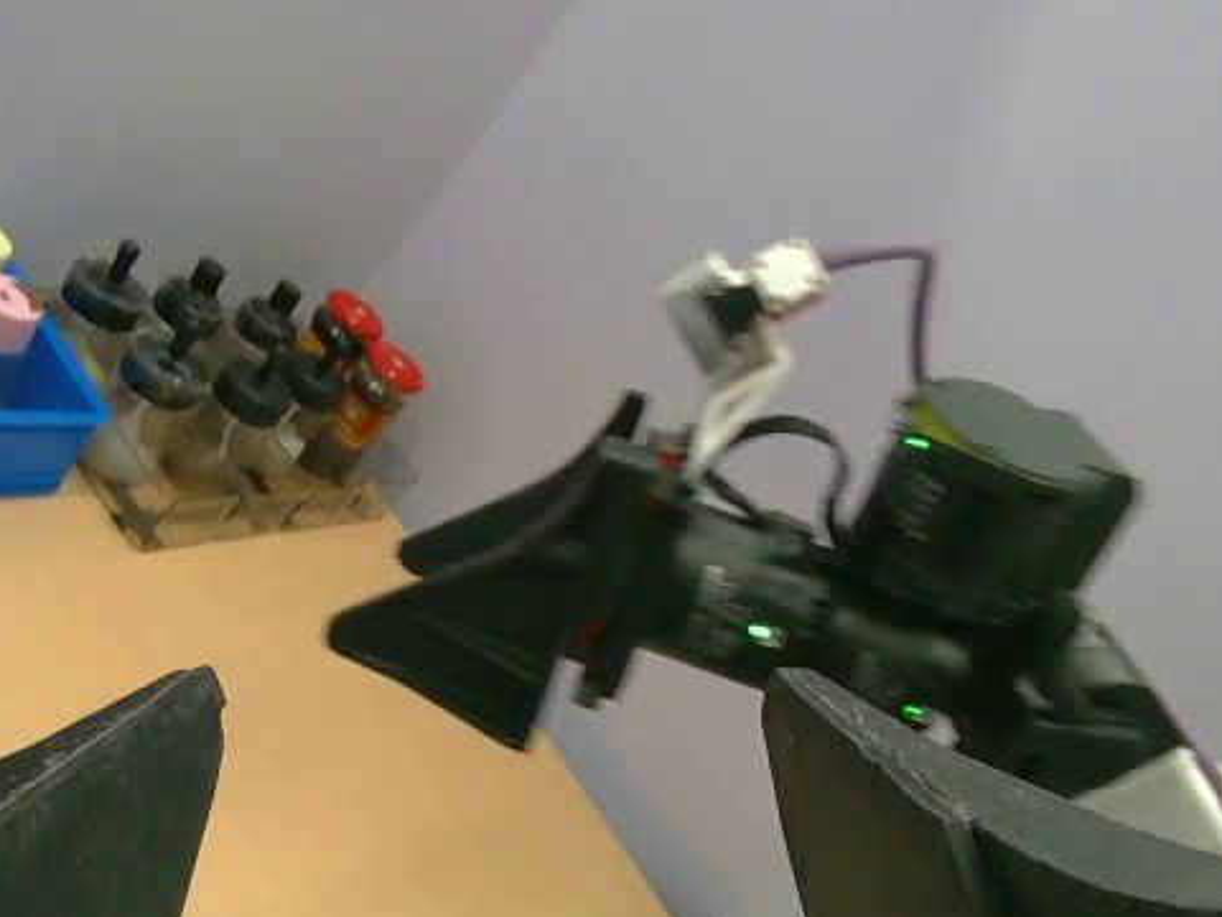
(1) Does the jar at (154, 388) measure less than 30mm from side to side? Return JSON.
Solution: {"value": false}
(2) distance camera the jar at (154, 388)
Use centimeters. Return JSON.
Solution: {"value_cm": 73}
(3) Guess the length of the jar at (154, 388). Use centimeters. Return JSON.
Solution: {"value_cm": 12}
